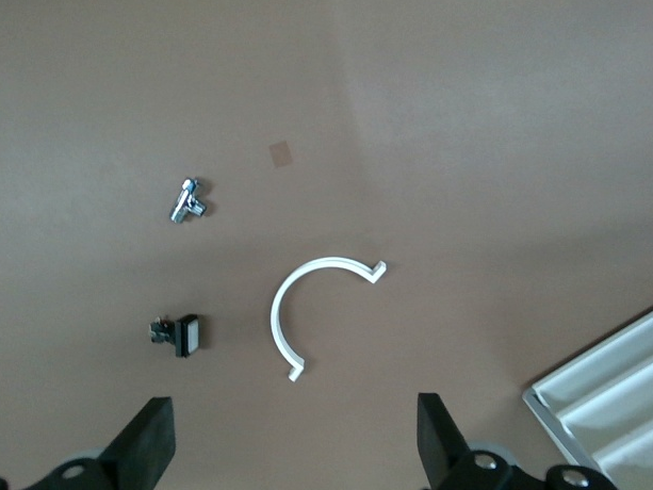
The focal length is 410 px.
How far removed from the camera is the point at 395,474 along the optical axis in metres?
0.59

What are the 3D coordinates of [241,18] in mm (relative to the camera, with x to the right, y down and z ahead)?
(-103, -274, 497)

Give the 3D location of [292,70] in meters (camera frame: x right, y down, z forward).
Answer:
(-0.042, -0.213, 0.505)

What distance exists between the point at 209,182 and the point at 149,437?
1.426 feet

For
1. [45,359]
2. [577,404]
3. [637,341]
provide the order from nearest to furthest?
[577,404] < [637,341] < [45,359]

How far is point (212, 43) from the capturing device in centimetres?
50.2

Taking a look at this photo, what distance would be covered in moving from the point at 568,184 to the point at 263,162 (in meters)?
0.39

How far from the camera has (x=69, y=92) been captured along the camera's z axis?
0.52 meters

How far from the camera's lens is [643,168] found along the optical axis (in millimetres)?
514

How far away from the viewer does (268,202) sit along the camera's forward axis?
532 millimetres

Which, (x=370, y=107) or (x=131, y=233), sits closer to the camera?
(x=370, y=107)

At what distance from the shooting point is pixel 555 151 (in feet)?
1.68

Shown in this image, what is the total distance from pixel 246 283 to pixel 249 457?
0.851ft

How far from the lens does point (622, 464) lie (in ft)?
1.35

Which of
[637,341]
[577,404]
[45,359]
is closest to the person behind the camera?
[577,404]

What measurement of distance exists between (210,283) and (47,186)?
9.74 inches

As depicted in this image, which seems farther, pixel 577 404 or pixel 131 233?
pixel 131 233

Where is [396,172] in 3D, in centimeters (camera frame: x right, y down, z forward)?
(8.8, -9.2, 52.2)

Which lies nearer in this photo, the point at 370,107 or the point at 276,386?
the point at 370,107

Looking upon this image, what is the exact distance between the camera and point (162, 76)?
1.671 feet

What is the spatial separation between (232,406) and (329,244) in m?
0.27

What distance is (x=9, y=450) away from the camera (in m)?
0.60

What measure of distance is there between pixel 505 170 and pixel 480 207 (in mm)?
53
